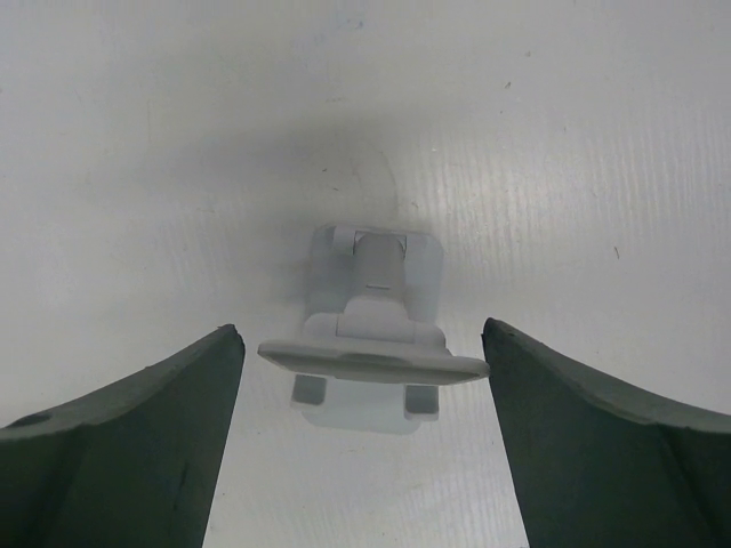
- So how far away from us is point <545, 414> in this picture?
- 10.0cm
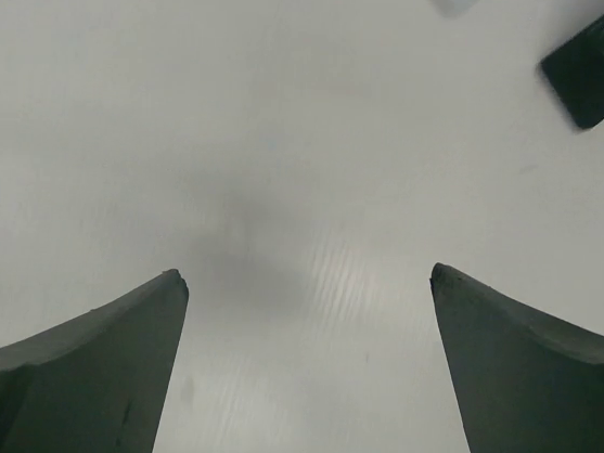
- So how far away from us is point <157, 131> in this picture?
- 30.2cm
